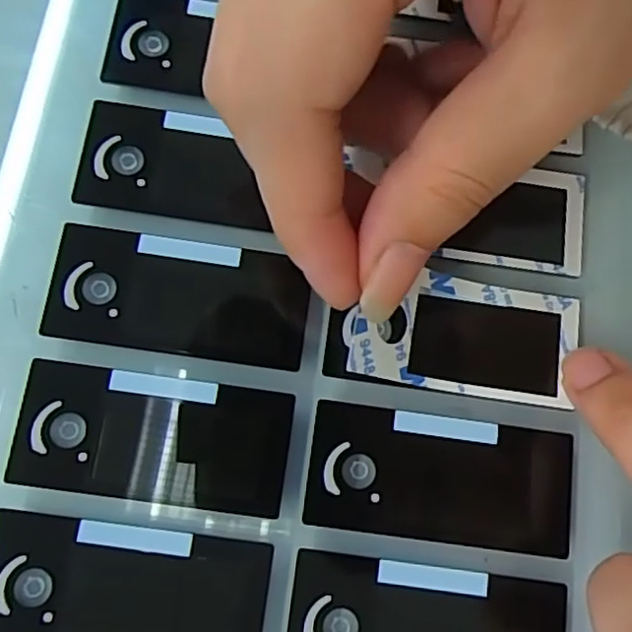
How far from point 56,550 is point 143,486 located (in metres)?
0.02

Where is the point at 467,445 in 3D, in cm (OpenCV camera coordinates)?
(3.5, 3.0, 14.8)

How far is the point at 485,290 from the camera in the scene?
0.16m

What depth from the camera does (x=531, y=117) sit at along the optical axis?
113mm

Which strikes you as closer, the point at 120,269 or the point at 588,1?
the point at 588,1

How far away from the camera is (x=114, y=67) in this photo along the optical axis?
16.3 centimetres

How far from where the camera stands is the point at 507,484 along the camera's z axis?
0.481 feet

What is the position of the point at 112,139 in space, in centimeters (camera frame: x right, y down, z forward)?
(-5.0, -4.3, 15.9)

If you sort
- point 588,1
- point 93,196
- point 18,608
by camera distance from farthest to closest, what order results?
point 93,196
point 18,608
point 588,1

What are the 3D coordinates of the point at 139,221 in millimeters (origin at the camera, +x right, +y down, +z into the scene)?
(-42, -23, 155)

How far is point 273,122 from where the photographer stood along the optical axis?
10.8cm

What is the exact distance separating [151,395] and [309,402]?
3.6 cm

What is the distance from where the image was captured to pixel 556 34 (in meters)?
0.11

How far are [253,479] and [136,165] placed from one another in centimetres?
8.0

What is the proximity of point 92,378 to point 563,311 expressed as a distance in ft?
0.37

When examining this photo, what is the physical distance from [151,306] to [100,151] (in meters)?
0.04

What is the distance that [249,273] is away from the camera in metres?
0.15

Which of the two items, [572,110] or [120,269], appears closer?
[572,110]

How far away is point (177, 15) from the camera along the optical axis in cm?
16.8

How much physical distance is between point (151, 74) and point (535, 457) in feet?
0.43

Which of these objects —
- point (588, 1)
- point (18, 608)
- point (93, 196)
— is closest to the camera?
point (588, 1)

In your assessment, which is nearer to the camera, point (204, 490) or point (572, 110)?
point (572, 110)

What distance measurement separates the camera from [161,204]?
157 mm
